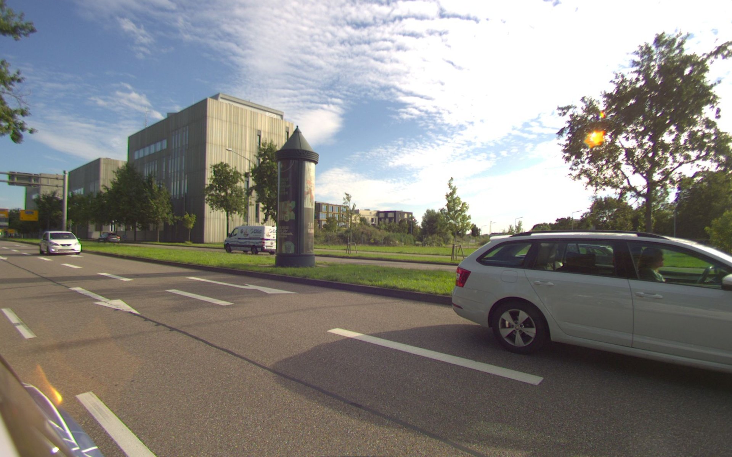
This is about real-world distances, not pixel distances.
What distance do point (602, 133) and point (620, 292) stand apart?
18.0 m

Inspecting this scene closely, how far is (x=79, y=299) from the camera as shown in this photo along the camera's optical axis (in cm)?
842

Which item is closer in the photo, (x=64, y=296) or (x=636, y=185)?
(x=64, y=296)

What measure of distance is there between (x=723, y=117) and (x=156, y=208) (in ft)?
193

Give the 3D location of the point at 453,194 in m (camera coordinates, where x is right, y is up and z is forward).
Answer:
(6.02, 2.07, 24.48)

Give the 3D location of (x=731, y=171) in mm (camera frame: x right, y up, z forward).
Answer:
(15675, 2287, 16087)

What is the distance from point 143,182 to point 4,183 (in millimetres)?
31295

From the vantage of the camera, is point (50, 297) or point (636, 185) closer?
point (50, 297)

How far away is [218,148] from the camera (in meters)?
64.1

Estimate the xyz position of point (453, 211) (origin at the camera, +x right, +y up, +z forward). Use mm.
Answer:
(5920, 999, 24154)

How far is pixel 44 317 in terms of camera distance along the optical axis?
21.7ft

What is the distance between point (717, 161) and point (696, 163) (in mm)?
867

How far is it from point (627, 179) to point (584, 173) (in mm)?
2375

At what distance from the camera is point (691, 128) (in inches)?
676

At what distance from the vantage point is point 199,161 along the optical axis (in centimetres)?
6386

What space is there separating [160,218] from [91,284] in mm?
50817

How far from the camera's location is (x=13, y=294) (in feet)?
30.7

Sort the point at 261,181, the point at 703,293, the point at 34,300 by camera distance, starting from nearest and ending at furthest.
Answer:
the point at 703,293, the point at 34,300, the point at 261,181

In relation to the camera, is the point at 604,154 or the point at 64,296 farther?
the point at 604,154

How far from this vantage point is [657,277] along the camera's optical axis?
3906 mm

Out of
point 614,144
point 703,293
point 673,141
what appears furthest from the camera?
point 614,144

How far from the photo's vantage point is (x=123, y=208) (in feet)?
196

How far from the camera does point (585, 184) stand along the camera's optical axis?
21260 millimetres
